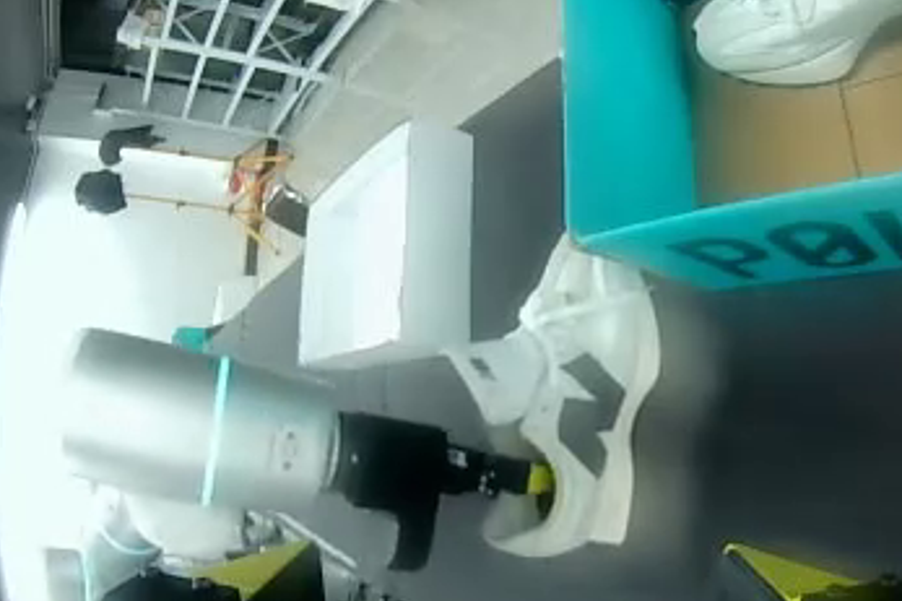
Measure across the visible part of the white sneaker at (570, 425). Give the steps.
Real span ≈ 23.3 cm
Endpoints: (540, 280), (594, 540)
Apparent span = √((594 − 540)² + (540 − 280)²) = 266 px
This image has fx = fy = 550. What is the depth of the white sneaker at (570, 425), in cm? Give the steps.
Distance = focal length × real span / apparent span = 550 × 23.3 / 266 = 48.2 cm
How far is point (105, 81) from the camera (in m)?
3.437
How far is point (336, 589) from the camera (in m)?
2.423
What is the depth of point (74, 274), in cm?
331.6
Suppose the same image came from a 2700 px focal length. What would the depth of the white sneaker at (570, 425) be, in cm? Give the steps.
Distance = focal length × real span / apparent span = 2700 × 23.3 / 266 = 236.5 cm
